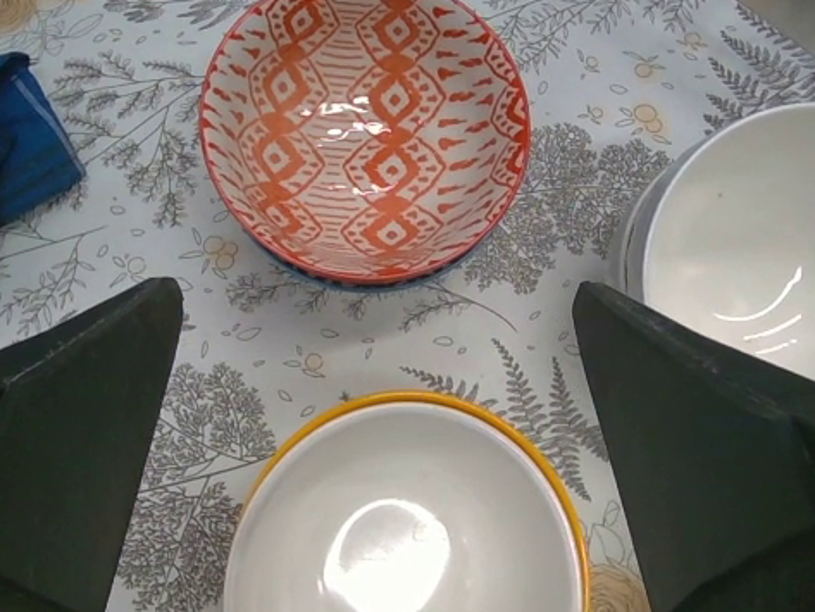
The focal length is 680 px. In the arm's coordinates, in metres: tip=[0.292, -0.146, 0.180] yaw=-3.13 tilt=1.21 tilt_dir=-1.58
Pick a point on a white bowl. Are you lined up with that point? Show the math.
White bowl: pixel (409, 509)
Spot straight below the gripper: (365, 371)
Gap right in the picture ≈ 0.017 m
Gap up in the picture ≈ -0.055 m
Picture right, in the arm's axes = (cos(yaw), sin(yaw)) = (cos(-3.13), sin(-3.13)) = (-1.000, -0.012)
Picture up, in the arm's axes = (-sin(yaw), cos(yaw)) = (0.012, -1.000)
Move = gap right · picture right + gap up · picture up = 0.017 · (-1.000, -0.012) + (-0.055) · (0.012, -1.000) = (-0.018, 0.055) m
Goal = tip + move = (0.292, -0.146) + (-0.018, 0.055) = (0.274, -0.091) m
Length of the move = √((-0.018)² + 0.055²) = 0.058 m
Lined up (within 0.02 m)? 0.058 ≥ 0.02, so no
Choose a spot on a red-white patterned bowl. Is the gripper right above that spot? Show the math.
Red-white patterned bowl: pixel (367, 114)
Spot straight below the gripper: (365, 371)
Gap right in the picture ≈ -0.001 m
Gap up in the picture ≈ 0.101 m
Picture right, in the arm's axes = (cos(yaw), sin(yaw)) = (cos(-3.13), sin(-3.13)) = (-1.000, -0.012)
Picture up, in the arm's axes = (-sin(yaw), cos(yaw)) = (0.012, -1.000)
Move = gap right · picture right + gap up · picture up = -0.001 · (-1.000, -0.012) + 0.101 · (0.012, -1.000) = (0.002, -0.101) m
Goal = tip + move = (0.292, -0.146) + (0.002, -0.101) = (0.294, -0.247) m
Length of the move = √(0.002² + (-0.101)²) = 0.101 m
Lined up (within 0.02 m)? 0.101 ≥ 0.02, so no
